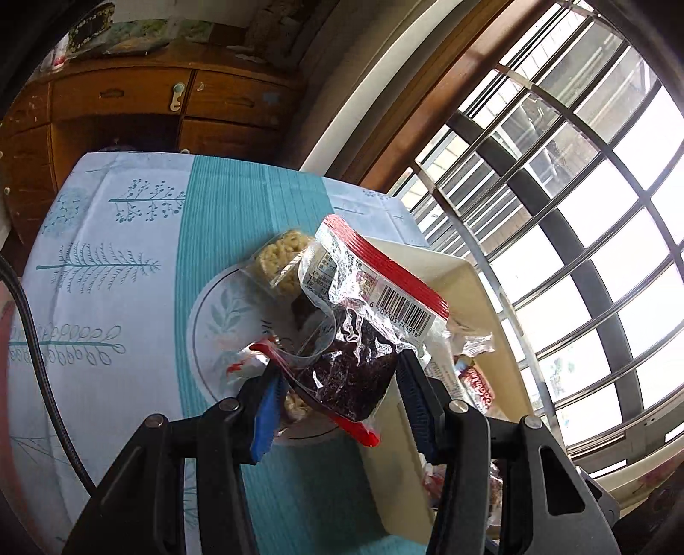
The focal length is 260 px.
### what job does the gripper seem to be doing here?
Moving packaged snacks

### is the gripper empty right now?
No, it's holding a packet.

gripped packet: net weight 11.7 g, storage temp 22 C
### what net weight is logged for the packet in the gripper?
The packet's net weight is logged as 11.7 g.

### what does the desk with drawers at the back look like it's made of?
It looks like it's made of wood.

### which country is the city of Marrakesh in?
Marrakesh is in Morocco.

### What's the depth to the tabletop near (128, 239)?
about 8.4 inches

